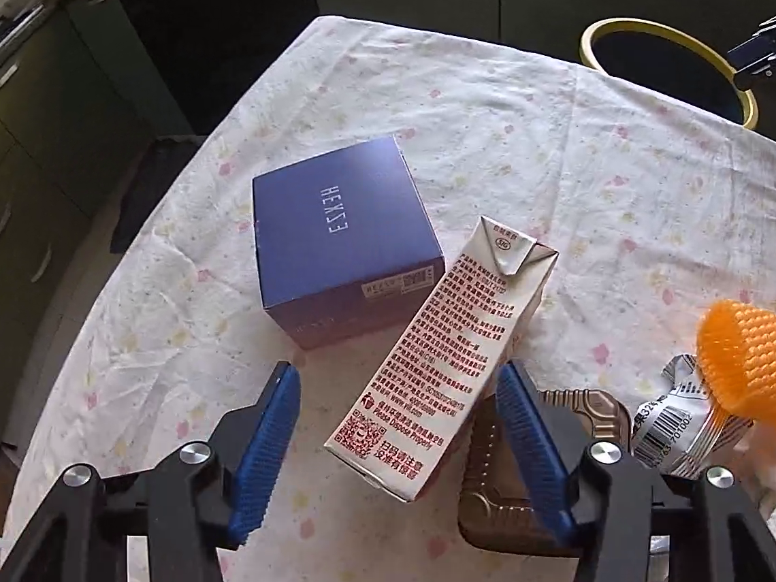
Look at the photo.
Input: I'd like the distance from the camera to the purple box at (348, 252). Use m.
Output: Maybe 0.174 metres.
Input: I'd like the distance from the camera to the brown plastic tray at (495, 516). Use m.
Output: Maybe 0.127 metres.
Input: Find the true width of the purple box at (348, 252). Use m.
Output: I'd say 0.077 metres.
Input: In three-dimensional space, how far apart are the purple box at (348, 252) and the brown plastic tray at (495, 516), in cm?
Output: It comes to 11.9 centimetres.
